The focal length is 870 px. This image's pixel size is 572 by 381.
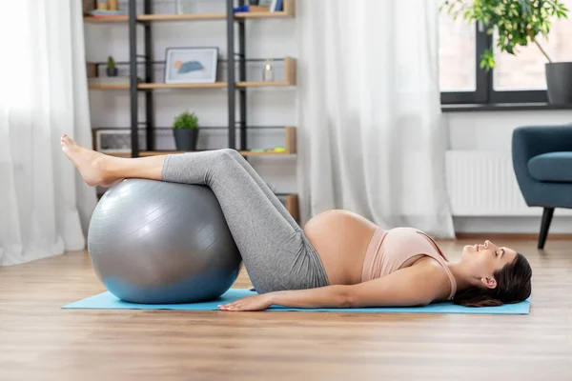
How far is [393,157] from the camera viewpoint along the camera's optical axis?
5.60 metres

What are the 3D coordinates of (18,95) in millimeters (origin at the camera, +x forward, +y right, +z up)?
(4562, -1396, 495)

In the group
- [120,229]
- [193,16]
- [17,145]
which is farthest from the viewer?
[193,16]

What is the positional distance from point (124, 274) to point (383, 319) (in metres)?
0.84

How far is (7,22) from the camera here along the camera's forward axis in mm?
4473

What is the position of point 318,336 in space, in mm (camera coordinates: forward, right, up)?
(2367, 89, -396)

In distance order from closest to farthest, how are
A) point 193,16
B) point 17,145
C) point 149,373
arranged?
point 149,373 → point 17,145 → point 193,16

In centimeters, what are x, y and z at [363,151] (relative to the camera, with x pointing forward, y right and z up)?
(558, 50, 25)

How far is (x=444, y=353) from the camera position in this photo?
216 cm

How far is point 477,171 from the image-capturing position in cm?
551

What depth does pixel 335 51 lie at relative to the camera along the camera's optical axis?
561 centimetres

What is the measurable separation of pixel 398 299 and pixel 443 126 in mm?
3027

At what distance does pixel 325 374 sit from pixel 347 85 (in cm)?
387

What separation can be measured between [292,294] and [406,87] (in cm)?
312

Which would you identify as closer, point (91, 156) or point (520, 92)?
point (91, 156)

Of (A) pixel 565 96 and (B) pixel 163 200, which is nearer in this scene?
(B) pixel 163 200

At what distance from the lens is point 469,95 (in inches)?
228

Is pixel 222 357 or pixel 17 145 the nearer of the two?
pixel 222 357

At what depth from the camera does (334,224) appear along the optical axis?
2.78 meters

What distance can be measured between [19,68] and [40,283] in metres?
1.44

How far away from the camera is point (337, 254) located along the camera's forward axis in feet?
9.04

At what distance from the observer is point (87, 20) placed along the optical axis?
565 centimetres

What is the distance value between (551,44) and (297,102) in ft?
5.57
